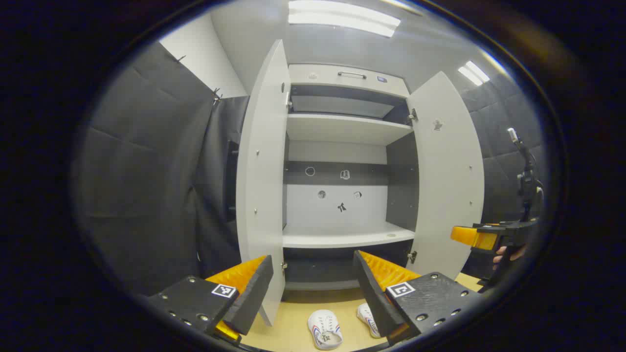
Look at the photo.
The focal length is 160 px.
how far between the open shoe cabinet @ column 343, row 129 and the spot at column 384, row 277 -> 58.7 cm
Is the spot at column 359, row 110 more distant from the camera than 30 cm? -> Yes
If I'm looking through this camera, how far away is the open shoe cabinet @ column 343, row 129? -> 58.4 cm
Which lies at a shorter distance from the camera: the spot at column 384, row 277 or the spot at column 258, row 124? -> The spot at column 384, row 277
